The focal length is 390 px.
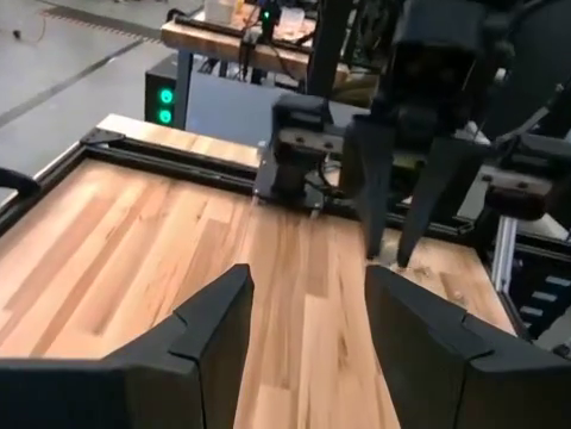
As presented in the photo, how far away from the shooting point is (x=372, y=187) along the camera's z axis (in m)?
0.22

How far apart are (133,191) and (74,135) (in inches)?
78.80

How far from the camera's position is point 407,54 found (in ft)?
0.73

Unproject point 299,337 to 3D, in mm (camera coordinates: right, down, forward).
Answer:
(17, 151, 473)

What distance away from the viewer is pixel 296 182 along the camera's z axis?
0.68 meters

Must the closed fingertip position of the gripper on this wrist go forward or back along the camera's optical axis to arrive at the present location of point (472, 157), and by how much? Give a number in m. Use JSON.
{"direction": "forward", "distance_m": 0.117}

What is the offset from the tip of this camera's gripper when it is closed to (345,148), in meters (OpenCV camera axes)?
(0.031, -0.063, 0.142)

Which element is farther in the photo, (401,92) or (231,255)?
(231,255)

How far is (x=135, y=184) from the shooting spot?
0.65 m

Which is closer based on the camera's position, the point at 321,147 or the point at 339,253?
the point at 321,147

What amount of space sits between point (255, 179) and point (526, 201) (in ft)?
1.72

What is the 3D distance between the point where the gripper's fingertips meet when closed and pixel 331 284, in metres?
0.46

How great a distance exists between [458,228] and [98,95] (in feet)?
9.19

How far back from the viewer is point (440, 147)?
0.741ft

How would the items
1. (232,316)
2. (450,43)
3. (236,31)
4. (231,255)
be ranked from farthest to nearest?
(236,31) → (231,255) → (450,43) → (232,316)

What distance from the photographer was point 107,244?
52.3 cm

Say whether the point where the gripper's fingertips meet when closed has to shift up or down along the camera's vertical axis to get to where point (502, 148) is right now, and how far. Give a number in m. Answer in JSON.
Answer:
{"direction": "up", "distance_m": 0.060}

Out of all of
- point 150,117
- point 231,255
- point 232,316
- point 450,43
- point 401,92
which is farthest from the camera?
point 150,117

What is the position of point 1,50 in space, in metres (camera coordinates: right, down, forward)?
(-2.299, -1.325, 3.053)

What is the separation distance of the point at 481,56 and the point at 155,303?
41.5 cm

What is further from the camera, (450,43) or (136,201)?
(136,201)

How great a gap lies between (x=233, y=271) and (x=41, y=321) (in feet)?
1.36

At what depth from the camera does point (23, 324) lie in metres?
0.40

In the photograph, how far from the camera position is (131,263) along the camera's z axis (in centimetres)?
50.6

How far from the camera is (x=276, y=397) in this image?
404mm

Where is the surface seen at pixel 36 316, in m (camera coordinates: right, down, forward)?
(-0.275, 0.112, 0.415)

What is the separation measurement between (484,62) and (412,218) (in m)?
0.10
